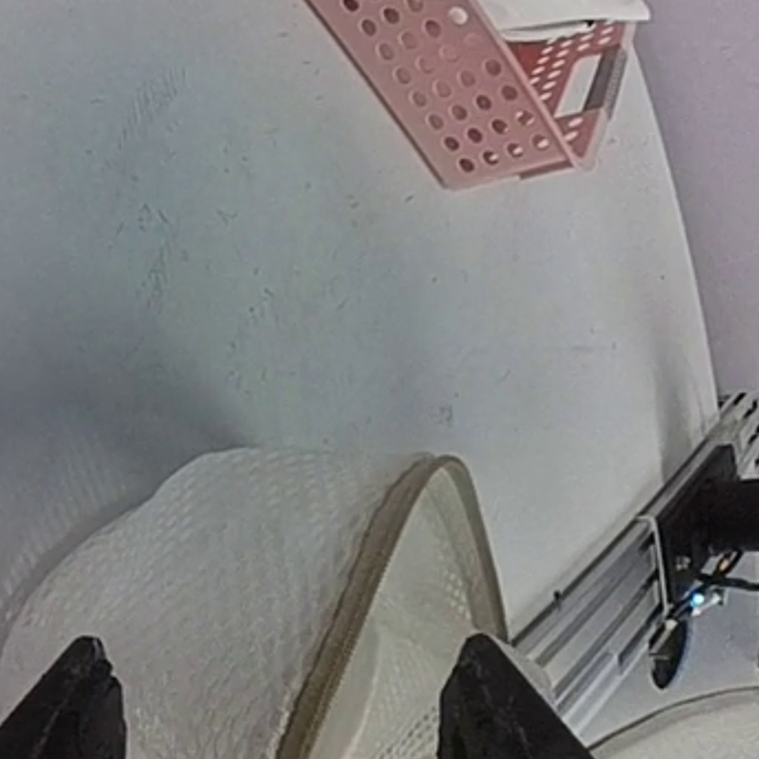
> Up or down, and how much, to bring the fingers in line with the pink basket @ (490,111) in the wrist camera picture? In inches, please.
Offset is 0.6 inches up.
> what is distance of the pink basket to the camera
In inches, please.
Estimated at 13.8 inches.
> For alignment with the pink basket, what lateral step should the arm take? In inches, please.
For the pink basket: 3.8 inches right.
